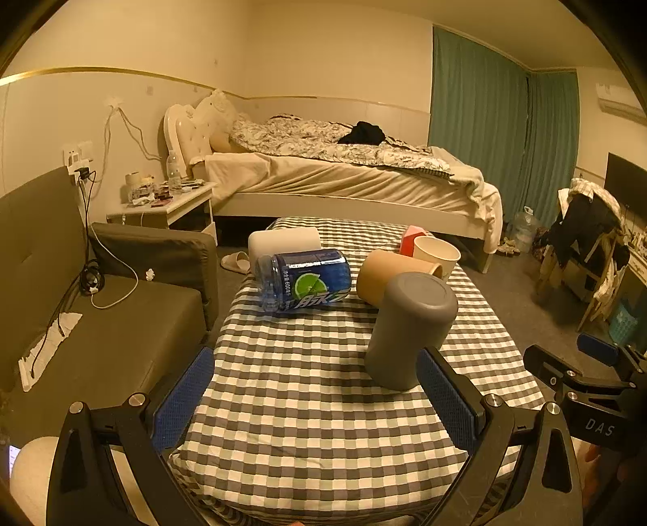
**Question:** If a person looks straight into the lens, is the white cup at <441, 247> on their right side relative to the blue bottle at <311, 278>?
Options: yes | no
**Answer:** no

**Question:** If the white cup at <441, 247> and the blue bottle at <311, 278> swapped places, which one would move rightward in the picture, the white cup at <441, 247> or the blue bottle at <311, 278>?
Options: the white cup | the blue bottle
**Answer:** the blue bottle

